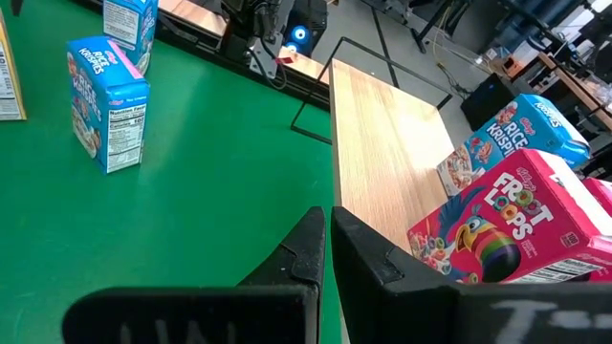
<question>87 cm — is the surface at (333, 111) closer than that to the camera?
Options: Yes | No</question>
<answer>Yes</answer>
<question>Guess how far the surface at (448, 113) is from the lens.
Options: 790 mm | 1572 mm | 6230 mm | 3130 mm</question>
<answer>3130 mm</answer>
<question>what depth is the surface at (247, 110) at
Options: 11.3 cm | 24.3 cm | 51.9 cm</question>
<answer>51.9 cm</answer>
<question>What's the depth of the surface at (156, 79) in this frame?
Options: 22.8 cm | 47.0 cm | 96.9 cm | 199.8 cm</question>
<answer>47.0 cm</answer>
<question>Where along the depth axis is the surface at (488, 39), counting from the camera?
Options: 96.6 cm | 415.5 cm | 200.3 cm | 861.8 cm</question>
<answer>415.5 cm</answer>
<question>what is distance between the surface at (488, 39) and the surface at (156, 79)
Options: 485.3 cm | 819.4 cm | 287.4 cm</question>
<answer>485.3 cm</answer>
